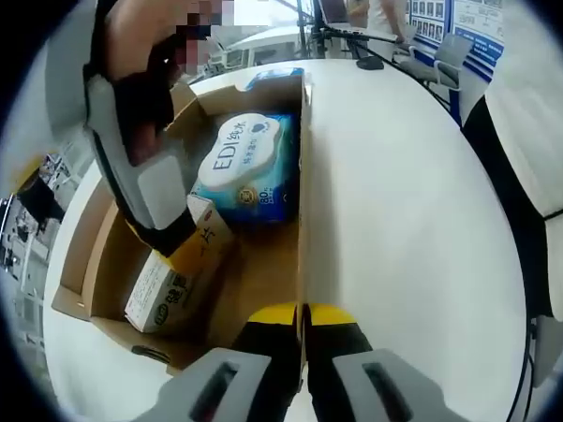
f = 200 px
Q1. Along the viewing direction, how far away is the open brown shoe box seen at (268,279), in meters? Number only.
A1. 0.166

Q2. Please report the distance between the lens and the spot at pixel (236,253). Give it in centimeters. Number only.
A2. 18.3

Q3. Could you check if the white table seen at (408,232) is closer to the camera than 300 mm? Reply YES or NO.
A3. YES.

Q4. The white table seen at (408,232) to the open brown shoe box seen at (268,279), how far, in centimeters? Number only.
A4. 14.2

